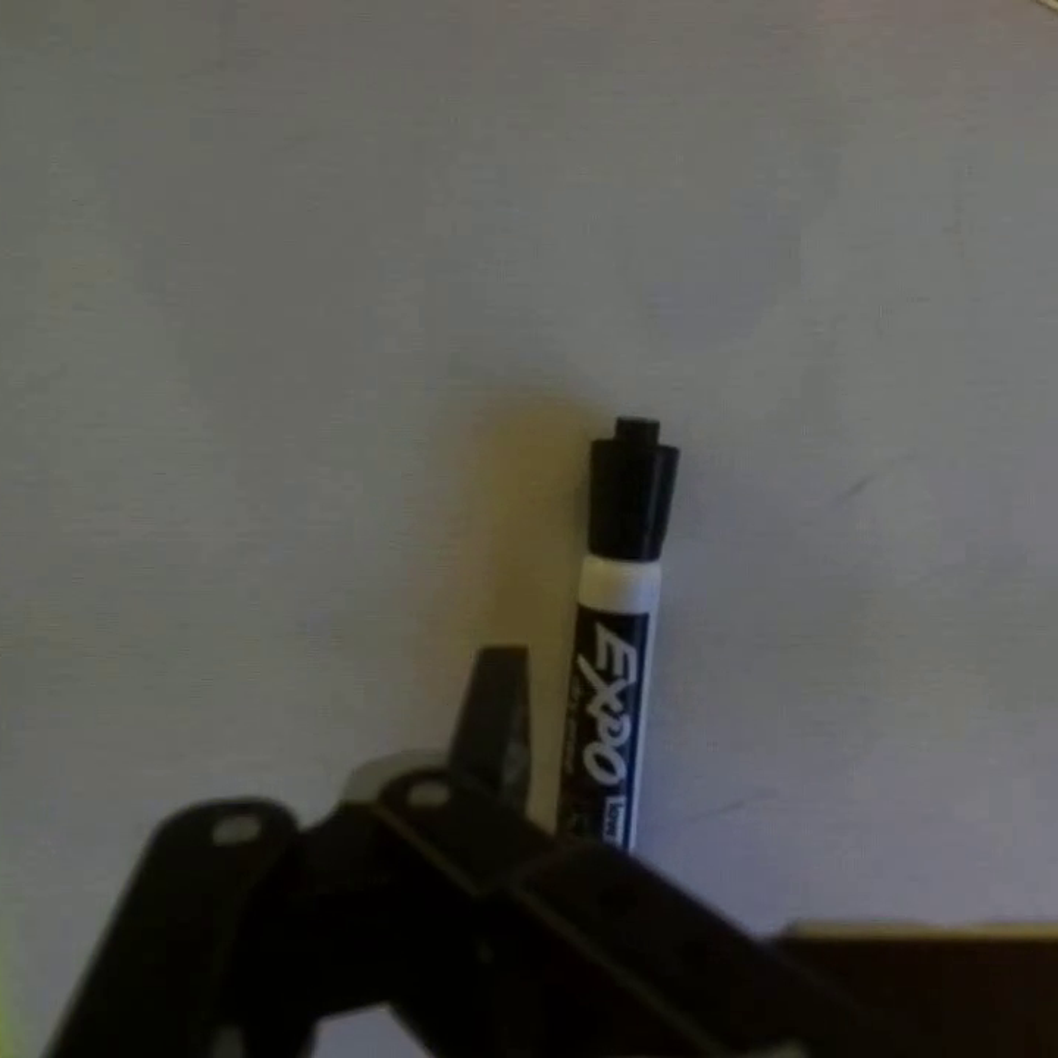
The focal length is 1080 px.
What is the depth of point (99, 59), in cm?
20.9
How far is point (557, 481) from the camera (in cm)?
23.1
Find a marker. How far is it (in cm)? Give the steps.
Position in the image: (635, 465)
Endpoints: (575, 627), (652, 636)
Apparent span = sqrt((652 - 575)**2 + (636 - 627)**2) = 78 px
Real span ~ 1.6 cm
Distance from the camera = focal length * real span / apparent span = 1080 * 1.6 / 78 = 22.2 cm
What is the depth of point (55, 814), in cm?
23.7
